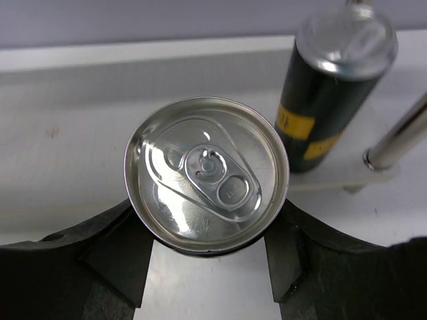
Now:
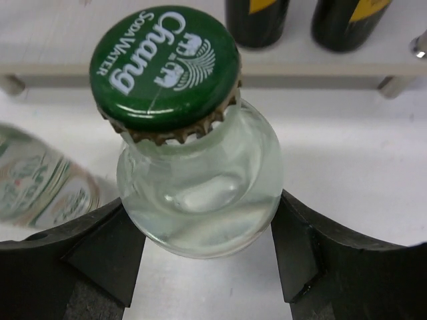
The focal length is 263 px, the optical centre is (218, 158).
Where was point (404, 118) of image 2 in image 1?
[369, 214]
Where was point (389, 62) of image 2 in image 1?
[345, 179]
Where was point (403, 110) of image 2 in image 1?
[366, 206]
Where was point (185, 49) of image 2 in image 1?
moved
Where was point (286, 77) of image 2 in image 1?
hidden
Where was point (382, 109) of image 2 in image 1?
[348, 207]
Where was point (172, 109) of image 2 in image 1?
moved
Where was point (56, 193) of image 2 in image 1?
out of view
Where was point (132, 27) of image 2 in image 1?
moved
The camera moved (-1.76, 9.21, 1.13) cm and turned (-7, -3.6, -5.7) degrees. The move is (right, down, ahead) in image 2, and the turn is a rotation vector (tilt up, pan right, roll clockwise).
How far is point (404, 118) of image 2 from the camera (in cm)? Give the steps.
Same point in image 1: (369, 214)
Lens distortion: small
With the camera's turn undone = (369, 214) rotated by (7, 3.6, 5.7) degrees = (383, 198)
Disparity in y = 198 - 118 = 80 px
Pixels from centre = 198 - 158 = 40 px
Depth = (focal length * move down - pixels from centre * move ahead) / disparity = (263 * 9.21 - 40 * 1.13) / 80 = (2422.23 - 45.2) / 80 = 2377.03 / 80 = 29.7 cm
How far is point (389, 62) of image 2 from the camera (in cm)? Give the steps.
Same point in image 1: (345, 179)
Lens distortion: small
With the camera's turn undone = (345, 179) rotated by (7, 3.6, 5.7) degrees = (364, 161)
Disparity in y = 161 - 62 = 99 px
Pixels from centre = 161 - 158 = 3 px
Depth = (focal length * move down - pixels from centre * move ahead) / disparity = (263 * 9.21 - 3 * 1.13) / 99 = (2422.23 - 3.39) / 99 = 2418.84 / 99 = 24.4 cm
